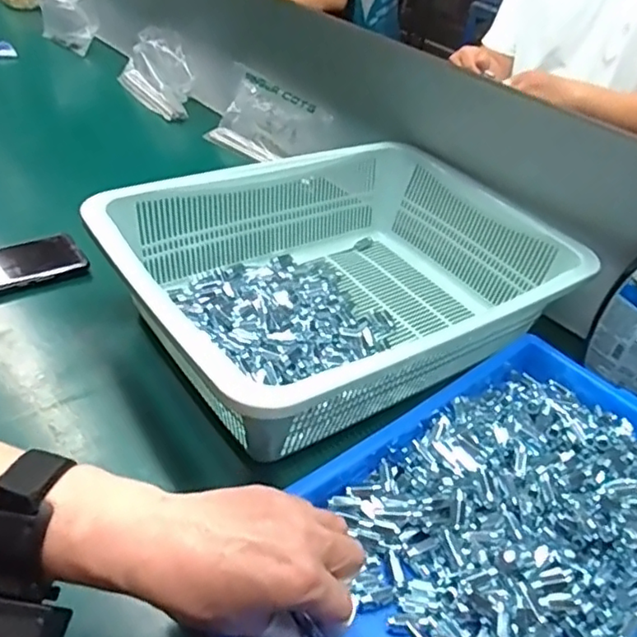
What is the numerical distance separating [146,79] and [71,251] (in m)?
0.550

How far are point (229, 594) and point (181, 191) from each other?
41.6cm

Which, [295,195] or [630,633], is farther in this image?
[295,195]

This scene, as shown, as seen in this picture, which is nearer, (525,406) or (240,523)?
(240,523)

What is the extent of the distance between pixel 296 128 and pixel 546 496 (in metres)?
0.637

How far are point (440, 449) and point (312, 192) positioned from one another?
37.1 cm

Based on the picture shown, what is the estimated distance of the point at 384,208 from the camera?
0.783m

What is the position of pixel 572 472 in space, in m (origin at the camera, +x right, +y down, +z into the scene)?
(0.197, 0.120, 0.468)

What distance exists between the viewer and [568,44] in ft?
4.190

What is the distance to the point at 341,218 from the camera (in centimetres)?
76.0

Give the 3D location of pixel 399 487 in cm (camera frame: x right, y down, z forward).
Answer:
(6.4, 13.5, 47.8)

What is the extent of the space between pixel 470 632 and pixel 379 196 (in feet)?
1.720

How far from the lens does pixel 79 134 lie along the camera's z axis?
1.227 metres

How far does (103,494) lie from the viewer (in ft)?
1.039

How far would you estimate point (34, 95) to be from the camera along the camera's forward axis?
3.978 feet

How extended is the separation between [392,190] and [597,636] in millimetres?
534

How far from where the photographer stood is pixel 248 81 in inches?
36.91

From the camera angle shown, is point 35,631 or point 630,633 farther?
point 630,633

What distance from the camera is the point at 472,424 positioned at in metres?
0.513

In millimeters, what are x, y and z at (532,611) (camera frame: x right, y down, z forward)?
(144, 197, 406)

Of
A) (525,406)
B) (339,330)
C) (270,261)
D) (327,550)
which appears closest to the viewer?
(327,550)

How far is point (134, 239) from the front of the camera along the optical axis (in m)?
0.595

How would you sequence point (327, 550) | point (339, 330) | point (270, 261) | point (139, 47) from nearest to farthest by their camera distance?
point (327, 550), point (339, 330), point (270, 261), point (139, 47)
